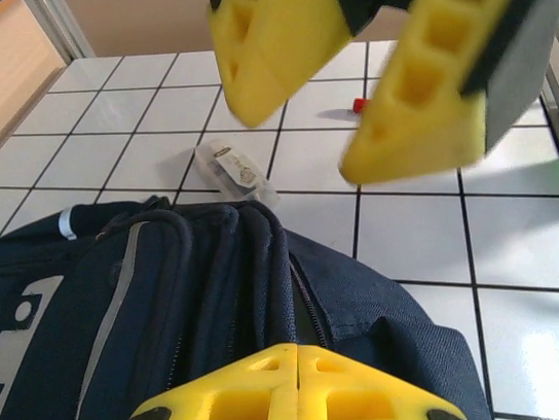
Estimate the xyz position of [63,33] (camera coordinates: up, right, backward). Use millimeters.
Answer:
(304, -373, -710)

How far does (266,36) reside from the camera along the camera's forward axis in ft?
0.416

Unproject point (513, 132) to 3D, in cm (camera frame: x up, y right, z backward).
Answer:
(8.4, 25.4, -43.4)

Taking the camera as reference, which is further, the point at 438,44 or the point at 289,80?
the point at 289,80

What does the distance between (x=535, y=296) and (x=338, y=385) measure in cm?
31.8

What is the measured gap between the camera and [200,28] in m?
0.681

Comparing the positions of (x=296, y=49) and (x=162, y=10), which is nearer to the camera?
(x=296, y=49)

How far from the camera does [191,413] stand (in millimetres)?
63

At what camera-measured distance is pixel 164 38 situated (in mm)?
707

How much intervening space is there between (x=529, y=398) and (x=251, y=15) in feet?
0.995

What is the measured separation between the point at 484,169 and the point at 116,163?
16.79 inches

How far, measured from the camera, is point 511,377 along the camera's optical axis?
0.285 metres

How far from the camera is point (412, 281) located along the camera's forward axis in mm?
345

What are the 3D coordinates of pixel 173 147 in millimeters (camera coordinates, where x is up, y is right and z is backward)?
(78, -133, -514)

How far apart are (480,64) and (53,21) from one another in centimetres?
79.3

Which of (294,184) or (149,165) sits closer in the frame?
(294,184)

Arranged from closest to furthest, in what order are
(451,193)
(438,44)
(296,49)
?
(438,44), (296,49), (451,193)

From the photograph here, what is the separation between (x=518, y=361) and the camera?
0.953 ft

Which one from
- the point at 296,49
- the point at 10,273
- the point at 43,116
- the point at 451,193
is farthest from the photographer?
the point at 43,116

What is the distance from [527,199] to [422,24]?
1.150 ft

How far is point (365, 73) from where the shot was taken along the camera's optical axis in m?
0.546

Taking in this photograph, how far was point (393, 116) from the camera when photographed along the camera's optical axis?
0.330 feet

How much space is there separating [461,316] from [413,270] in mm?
54
